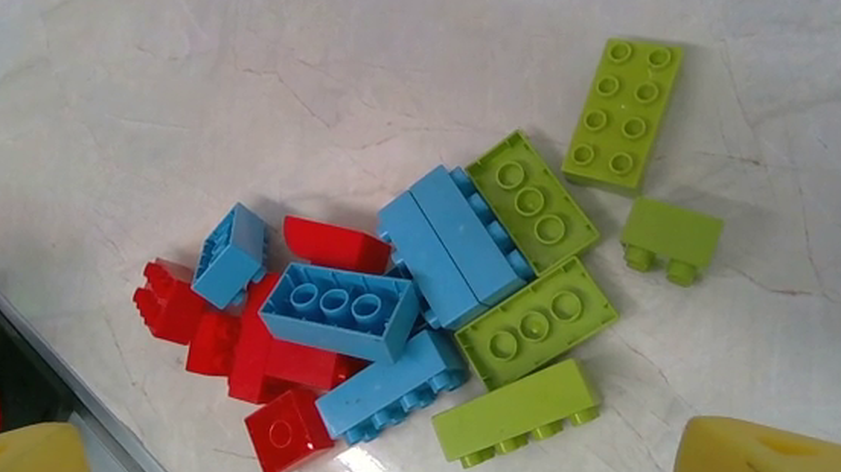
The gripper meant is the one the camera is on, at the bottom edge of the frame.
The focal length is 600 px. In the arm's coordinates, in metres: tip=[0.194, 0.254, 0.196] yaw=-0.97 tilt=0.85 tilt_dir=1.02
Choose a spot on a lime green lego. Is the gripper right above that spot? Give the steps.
Lime green lego: pixel (500, 420)
Spot straight below the gripper: (549, 425)
Offset right in the picture ≈ -0.018 m
Offset up in the picture ≈ 0.002 m
Picture right, in the arm's axes = (cos(yaw), sin(yaw)) = (cos(-0.97), sin(-0.97)) = (0.565, -0.825)
Picture up, in the arm's axes = (-sin(yaw), cos(yaw)) = (0.825, 0.565)
Move = offset right · picture right + offset up · picture up = -0.018 · (0.565, -0.825) + 0.002 · (0.825, 0.565) = (-0.009, 0.016) m
New position = tip + move = (0.194, 0.254) + (-0.009, 0.016) = (0.185, 0.270) m
Distance to move = √((-0.009)² + 0.016²) = 0.018 m
Lined up (within 0.02 m)? 0.018 < 0.02, so yes
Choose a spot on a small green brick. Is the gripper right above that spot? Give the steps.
Small green brick: pixel (550, 230)
Spot straight below the gripper: (549, 425)
Offset right in the picture ≈ 0.005 m
Offset up in the picture ≈ 0.081 m
Picture right, in the arm's axes = (cos(yaw), sin(yaw)) = (cos(-0.97), sin(-0.97)) = (0.565, -0.825)
Picture up, in the arm's axes = (-sin(yaw), cos(yaw)) = (0.825, 0.565)
Move = offset right · picture right + offset up · picture up = 0.005 · (0.565, -0.825) + 0.081 · (0.825, 0.565) = (0.070, 0.042) m
New position = tip + move = (0.194, 0.254) + (0.070, 0.042) = (0.264, 0.296) m
Distance to move = √(0.070² + 0.042²) = 0.082 m
Lined up (within 0.02 m)? 0.082 ≥ 0.02, so no
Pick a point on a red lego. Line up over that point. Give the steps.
Red lego: pixel (287, 430)
Spot straight below the gripper: (549, 425)
Offset right in the picture ≈ -0.125 m
Offset up in the picture ≈ -0.003 m
Picture right, in the arm's axes = (cos(yaw), sin(yaw)) = (cos(-0.97), sin(-0.97)) = (0.565, -0.825)
Picture up, in the arm's axes = (-sin(yaw), cos(yaw)) = (0.825, 0.565)
Move = offset right · picture right + offset up · picture up = -0.125 · (0.565, -0.825) + (-0.003) · (0.825, 0.565) = (-0.073, 0.101) m
New position = tip + move = (0.194, 0.254) + (-0.073, 0.101) = (0.121, 0.355) m
Distance to move = √((-0.073)² + 0.101²) = 0.125 m
Lined up before the move (within 0.02 m)? 0.125 ≥ 0.02, so no
